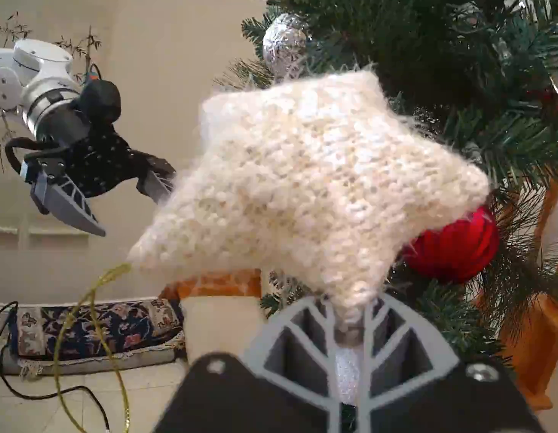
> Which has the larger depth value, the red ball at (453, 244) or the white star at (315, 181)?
The red ball
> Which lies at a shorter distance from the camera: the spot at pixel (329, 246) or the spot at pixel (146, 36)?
The spot at pixel (329, 246)
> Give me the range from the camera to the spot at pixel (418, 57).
28.0 centimetres
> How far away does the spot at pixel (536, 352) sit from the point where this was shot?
72.4 centimetres
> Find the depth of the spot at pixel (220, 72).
155.0 centimetres
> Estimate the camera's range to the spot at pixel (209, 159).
12.0 centimetres
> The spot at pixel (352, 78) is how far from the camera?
13.7 centimetres
